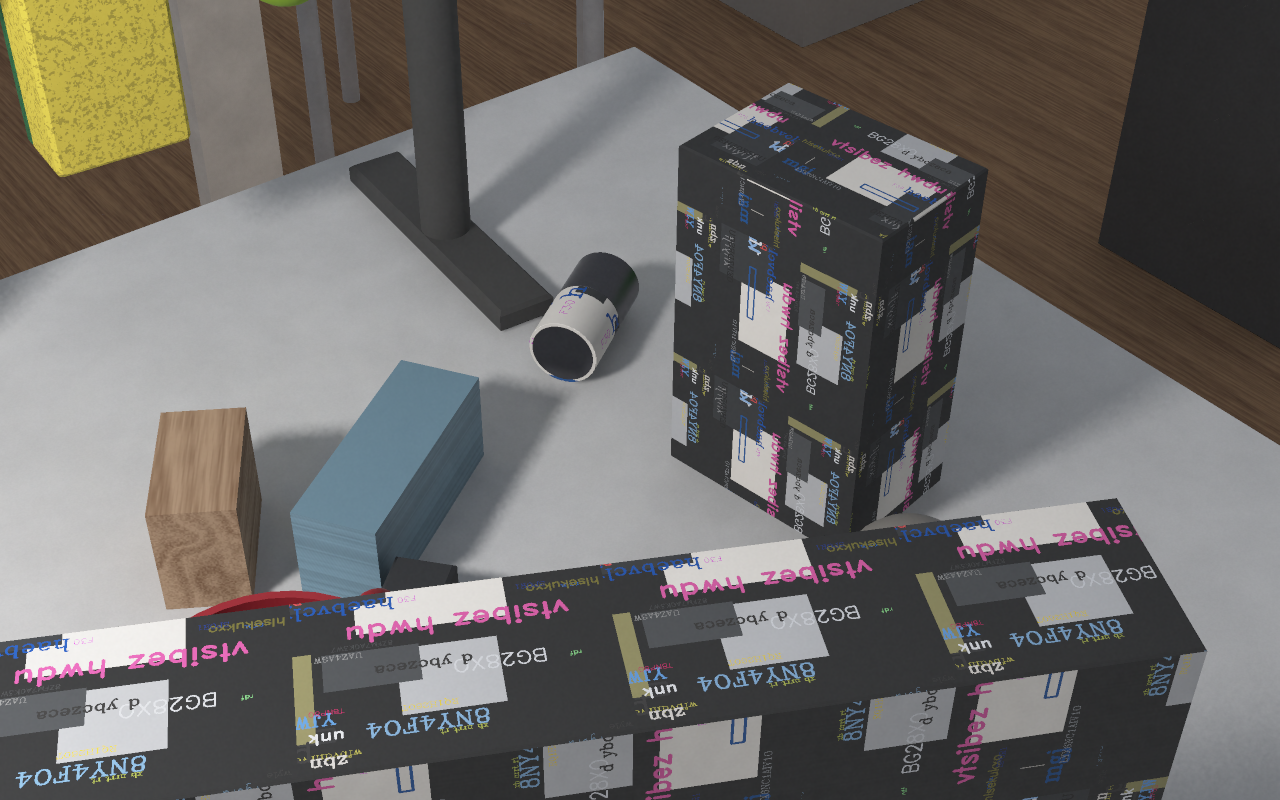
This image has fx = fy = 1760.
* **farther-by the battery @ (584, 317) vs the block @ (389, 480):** 10.6 cm.
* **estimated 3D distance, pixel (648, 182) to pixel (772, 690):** 56.8 cm.
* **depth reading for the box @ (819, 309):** 66.7 cm.
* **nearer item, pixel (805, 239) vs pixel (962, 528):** Pixel (962, 528).
